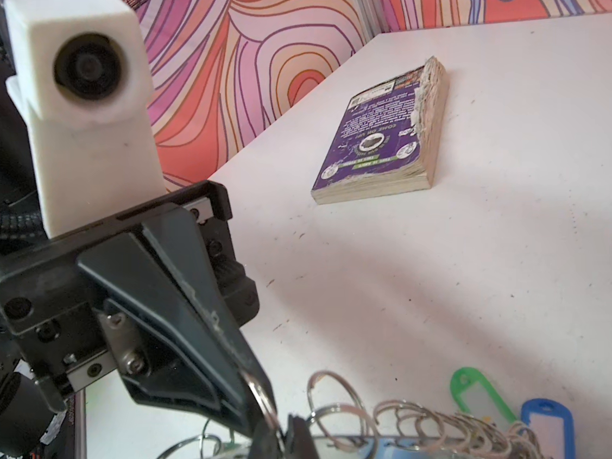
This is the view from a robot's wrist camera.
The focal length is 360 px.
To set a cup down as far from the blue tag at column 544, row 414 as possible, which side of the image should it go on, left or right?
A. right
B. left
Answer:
B
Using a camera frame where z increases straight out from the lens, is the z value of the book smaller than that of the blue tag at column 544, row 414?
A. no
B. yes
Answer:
A
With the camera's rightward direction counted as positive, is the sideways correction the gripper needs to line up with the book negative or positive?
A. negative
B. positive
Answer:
B
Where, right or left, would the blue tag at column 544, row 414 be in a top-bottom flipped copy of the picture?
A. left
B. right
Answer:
B
